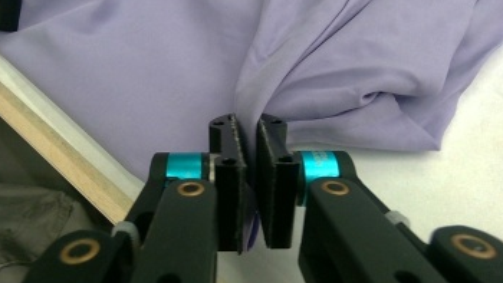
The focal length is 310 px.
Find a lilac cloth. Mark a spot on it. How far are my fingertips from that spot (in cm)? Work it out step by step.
Where the fingertips would meet: pixel (244, 175), depth ≈ 11.2 cm
Lilac cloth: pixel (352, 59), depth ≈ 10.2 cm
Forward = object depth − fingertip depth = 10.2 − 11.2 = -1.0 cm
Right of the fingertips ≈ 3.5 cm
Down from the fingertips ≈ -3.9 cm
Straight-line distance = √(forward² + right² + down²) = √((-1.0)² + 3.5² + (-3.9)²) = 5.3 cm
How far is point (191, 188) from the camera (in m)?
0.067
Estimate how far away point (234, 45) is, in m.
0.121
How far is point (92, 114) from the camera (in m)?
0.121
